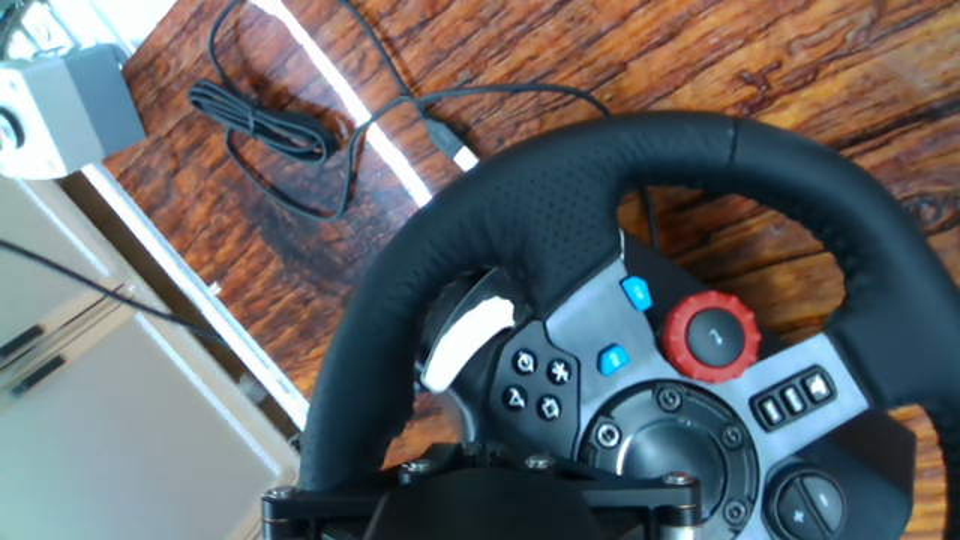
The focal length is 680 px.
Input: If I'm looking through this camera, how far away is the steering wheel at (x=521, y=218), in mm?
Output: 253 mm
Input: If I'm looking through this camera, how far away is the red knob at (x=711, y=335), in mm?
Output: 256 mm
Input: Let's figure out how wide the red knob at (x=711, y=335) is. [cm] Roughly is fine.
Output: 4 cm
